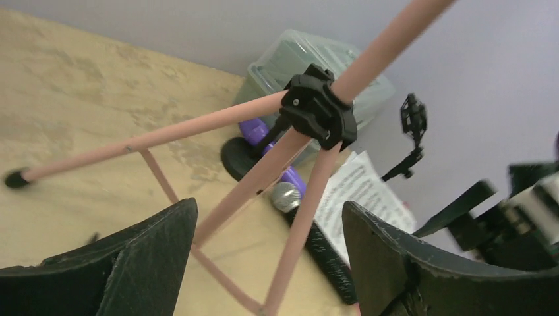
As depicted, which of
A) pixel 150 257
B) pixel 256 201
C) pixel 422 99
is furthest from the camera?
pixel 422 99

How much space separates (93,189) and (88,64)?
0.23 metres

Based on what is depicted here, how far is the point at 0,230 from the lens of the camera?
0.27 metres

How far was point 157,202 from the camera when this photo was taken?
0.38 m

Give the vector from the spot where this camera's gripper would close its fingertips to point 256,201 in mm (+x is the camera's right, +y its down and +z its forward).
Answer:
(-40, 49, 349)

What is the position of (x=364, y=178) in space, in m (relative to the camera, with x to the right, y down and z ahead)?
(0.172, 0.040, 0.604)

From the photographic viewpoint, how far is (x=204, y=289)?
0.35 m

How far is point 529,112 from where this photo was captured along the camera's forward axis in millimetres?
637

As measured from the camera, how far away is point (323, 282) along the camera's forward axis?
48.0cm

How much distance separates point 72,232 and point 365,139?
0.80 metres

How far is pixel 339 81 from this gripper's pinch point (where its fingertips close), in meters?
0.10

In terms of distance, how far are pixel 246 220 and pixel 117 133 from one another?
0.760 ft

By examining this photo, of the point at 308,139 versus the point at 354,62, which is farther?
the point at 308,139

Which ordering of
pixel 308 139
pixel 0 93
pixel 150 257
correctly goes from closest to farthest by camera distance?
pixel 150 257 < pixel 308 139 < pixel 0 93

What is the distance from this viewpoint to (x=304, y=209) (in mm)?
212

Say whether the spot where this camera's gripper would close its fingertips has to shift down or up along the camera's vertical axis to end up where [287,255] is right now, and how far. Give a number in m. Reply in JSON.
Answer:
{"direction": "down", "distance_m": 0.050}

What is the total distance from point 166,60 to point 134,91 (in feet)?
0.46

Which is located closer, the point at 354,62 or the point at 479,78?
the point at 354,62

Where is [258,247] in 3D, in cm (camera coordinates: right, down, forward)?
(-3.9, 13.7, 43.9)

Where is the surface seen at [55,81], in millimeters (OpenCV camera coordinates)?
(-320, -109, 395)

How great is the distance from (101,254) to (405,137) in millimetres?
854

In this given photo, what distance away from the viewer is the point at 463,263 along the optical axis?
0.07 m

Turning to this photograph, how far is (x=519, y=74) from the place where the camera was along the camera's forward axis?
650 mm

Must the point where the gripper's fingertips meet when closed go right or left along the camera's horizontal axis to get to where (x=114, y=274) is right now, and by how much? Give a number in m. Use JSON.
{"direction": "left", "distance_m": 0.037}

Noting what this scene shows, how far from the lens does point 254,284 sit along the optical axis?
1.300ft

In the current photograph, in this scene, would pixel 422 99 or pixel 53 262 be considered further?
pixel 422 99

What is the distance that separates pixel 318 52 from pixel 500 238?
0.40m
